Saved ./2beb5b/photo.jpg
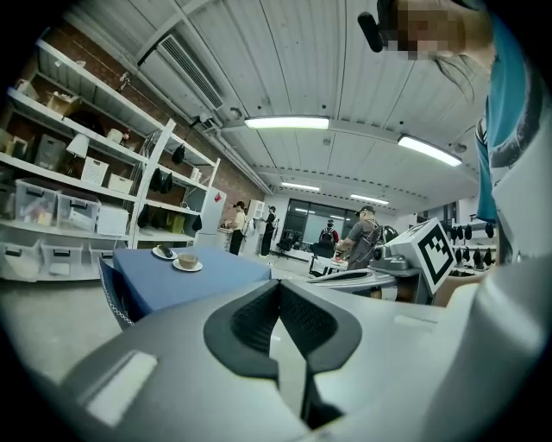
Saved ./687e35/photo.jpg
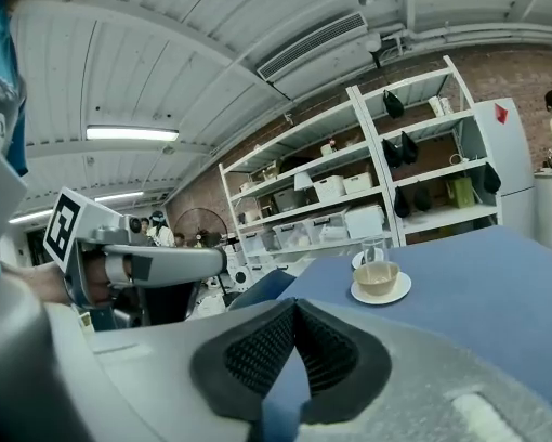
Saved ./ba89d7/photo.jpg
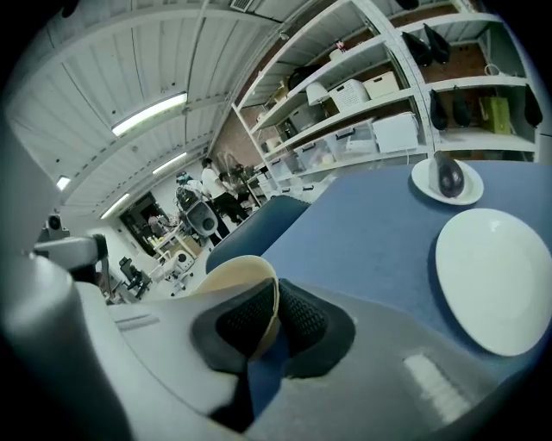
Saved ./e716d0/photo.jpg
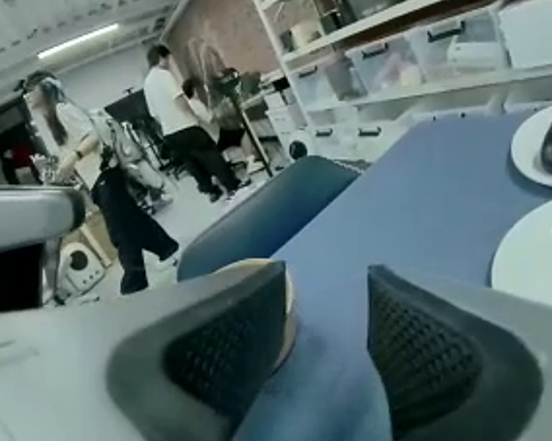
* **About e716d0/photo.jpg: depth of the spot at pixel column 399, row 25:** 1.48 m
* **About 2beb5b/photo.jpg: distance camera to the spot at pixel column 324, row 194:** 5.01 m
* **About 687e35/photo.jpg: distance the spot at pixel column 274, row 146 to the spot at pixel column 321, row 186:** 0.78 m
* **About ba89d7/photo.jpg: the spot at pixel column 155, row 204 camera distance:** 3.83 m
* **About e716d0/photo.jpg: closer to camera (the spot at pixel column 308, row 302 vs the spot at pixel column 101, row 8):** the spot at pixel column 308, row 302
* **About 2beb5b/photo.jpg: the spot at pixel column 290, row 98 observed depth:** 1.40 m
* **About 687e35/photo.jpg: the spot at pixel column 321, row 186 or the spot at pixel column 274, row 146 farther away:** the spot at pixel column 274, row 146
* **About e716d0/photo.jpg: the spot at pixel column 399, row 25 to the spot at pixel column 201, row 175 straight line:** 2.41 m
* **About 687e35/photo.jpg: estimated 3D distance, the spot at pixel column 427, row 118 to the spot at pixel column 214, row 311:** 3.43 m
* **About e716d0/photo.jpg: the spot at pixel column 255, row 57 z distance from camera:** 3.14 m
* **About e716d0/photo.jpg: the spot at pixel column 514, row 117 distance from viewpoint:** 0.30 m
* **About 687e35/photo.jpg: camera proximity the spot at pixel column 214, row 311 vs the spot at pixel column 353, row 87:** the spot at pixel column 353, row 87
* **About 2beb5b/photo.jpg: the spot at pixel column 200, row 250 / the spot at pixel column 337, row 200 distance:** 5.05 m
